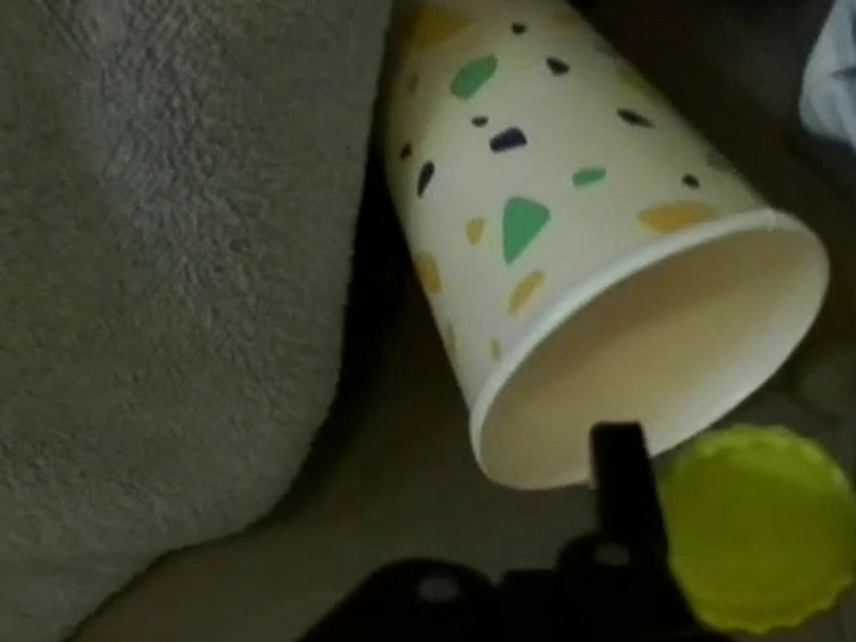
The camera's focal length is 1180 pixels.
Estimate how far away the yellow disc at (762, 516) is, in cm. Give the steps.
Physical size ≈ 2.8 cm
Edges: (748, 427), (780, 626)
Size in the image = √((780 − 748)² + (626 − 427)²) = 202 px
Distance = focal length × physical size / size in the image = 1180 × 2.8 / 202 = 16.4 cm
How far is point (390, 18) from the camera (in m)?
0.27
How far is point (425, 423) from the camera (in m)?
0.33
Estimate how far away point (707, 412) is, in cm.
29.1
